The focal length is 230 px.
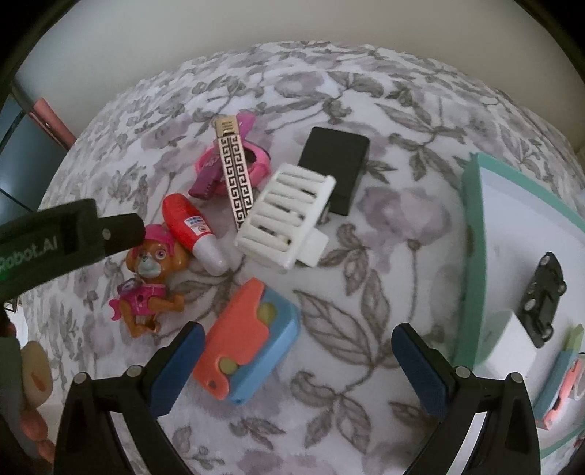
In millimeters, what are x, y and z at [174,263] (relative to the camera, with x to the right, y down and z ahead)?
(-81, 4, 134)

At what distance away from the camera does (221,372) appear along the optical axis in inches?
4.08

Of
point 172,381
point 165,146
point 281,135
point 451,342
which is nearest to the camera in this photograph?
point 172,381

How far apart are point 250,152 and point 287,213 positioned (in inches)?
3.42

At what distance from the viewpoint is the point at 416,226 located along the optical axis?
5.20 inches

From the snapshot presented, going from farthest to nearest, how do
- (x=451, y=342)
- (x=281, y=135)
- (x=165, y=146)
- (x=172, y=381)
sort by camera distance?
(x=165, y=146), (x=281, y=135), (x=451, y=342), (x=172, y=381)

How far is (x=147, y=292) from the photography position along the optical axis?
121 millimetres

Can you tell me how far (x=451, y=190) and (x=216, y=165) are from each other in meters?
0.174

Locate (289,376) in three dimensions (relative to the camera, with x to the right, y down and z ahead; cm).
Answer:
(-0.4, 6.8, 11.6)

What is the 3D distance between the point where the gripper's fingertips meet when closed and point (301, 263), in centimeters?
3.3

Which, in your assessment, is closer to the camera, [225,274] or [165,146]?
[225,274]

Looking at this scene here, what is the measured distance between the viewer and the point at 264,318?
0.365 feet

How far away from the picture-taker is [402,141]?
15.4 centimetres

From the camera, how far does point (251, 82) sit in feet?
0.706

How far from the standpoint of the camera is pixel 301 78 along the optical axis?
7.49 inches

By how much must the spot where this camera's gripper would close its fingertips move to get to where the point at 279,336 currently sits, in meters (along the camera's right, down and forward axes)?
(-0.010, 0.003, -0.022)

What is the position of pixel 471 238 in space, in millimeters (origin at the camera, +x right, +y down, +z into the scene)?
(111, -12, 111)

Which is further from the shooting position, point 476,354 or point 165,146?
point 165,146

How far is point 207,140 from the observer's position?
0.188 meters

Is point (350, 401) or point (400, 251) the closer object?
point (350, 401)

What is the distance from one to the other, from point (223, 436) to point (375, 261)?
15.1 centimetres

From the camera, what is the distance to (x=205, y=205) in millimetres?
162

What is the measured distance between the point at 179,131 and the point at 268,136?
119mm

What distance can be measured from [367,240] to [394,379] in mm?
86

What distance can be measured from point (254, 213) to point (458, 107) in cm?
24.1

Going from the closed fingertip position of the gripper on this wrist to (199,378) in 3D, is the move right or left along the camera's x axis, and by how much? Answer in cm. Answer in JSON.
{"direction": "left", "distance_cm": 5.4}

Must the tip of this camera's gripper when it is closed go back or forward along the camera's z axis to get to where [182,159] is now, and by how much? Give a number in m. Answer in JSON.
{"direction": "forward", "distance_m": 0.057}
